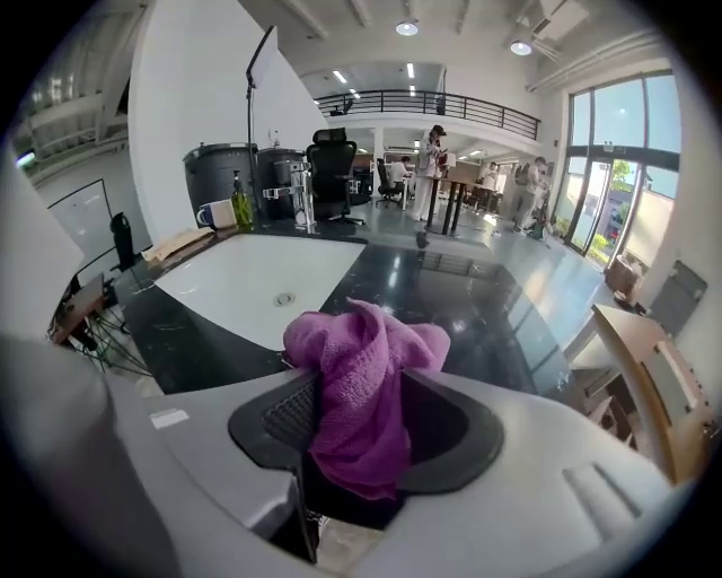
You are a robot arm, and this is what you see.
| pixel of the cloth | (359, 362) |
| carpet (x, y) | Can't see any carpet |
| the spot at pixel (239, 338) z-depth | 15.3 centimetres |
